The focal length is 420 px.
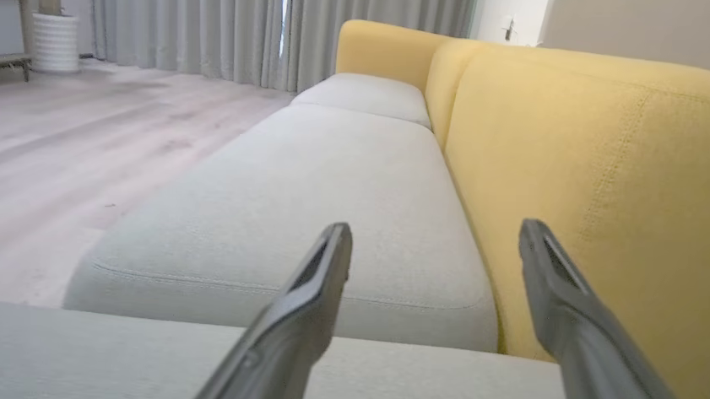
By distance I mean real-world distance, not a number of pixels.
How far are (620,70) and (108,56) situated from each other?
13.280 feet

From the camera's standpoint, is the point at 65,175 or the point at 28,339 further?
the point at 65,175

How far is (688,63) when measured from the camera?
2.266ft

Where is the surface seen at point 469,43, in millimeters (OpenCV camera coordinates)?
(470, -646, 1664)

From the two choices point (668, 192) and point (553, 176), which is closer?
point (668, 192)

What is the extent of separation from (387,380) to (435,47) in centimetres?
244.5

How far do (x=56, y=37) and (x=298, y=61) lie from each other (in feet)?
5.061

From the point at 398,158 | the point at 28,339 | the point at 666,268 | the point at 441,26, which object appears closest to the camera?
the point at 28,339

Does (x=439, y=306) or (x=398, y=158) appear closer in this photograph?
(x=439, y=306)

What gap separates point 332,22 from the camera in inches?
133.59

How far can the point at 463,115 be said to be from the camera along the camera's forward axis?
1220mm

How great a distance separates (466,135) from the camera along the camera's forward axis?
3.687 ft

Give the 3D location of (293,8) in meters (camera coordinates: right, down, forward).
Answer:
(-0.474, -1.502, 3.401)

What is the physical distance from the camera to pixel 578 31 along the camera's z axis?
1.229m

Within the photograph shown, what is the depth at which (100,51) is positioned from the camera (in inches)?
144.37

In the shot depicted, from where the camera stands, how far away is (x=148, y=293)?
53.5 cm

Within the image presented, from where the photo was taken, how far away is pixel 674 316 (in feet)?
1.450

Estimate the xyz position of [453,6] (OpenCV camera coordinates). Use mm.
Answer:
(784, -1551, 3245)

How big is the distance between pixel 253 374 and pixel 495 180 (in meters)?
0.724

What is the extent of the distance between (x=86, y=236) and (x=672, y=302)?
134.3 centimetres

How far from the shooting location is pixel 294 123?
118.9 cm

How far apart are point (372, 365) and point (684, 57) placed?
82.2 cm

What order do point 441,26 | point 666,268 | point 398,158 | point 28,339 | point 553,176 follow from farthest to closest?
point 441,26
point 398,158
point 553,176
point 666,268
point 28,339
